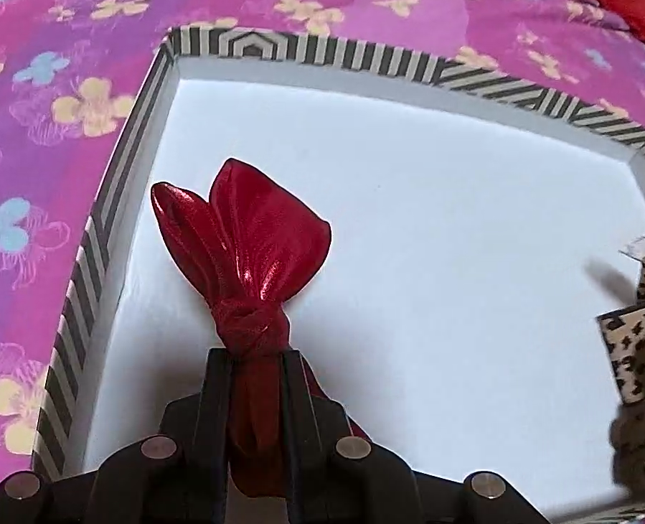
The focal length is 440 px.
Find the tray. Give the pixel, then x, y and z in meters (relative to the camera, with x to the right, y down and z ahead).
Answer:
(107,250), at (-0.076, -0.004, 0.143)

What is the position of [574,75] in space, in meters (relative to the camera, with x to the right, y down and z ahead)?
(0.242, -0.169, 0.339)

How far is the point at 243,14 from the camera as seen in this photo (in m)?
0.280

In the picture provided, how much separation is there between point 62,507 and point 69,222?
143 mm

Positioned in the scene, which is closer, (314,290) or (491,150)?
(314,290)

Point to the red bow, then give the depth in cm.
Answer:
(250, 286), 12.6 cm

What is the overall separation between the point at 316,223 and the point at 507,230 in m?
0.114

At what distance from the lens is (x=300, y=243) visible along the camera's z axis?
0.141 m

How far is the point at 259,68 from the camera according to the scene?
223 mm

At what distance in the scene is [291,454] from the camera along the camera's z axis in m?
0.078

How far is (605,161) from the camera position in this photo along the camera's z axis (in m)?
0.268

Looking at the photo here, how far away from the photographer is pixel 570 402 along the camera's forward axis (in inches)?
6.65

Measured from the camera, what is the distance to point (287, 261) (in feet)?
0.447

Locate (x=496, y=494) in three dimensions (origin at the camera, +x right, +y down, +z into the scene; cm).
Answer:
(3.2, 4.1, 6.7)

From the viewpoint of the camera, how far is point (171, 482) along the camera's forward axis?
69 millimetres

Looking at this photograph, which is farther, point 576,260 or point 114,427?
point 576,260

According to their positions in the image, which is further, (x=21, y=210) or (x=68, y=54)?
(x=68, y=54)

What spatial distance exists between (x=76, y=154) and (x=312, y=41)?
13.5cm

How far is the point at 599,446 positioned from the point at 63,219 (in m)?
0.263
